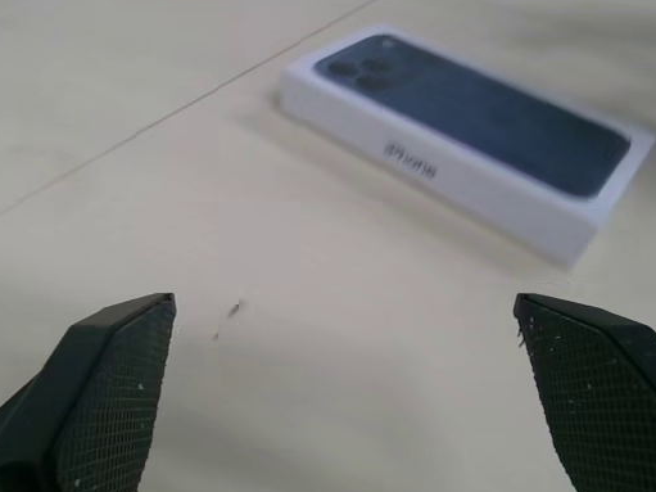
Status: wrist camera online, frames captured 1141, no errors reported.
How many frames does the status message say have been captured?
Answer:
1141 frames
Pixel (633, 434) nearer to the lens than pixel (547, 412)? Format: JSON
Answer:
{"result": true}
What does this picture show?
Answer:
A white iPhone box lies on a pale, marked surface, with two dark textured gripper fingers at the lower edges of the view.
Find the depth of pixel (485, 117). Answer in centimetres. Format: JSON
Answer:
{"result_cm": 26.8}
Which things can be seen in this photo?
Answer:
An iPhone box, a pale surface and two black gripper fingers.
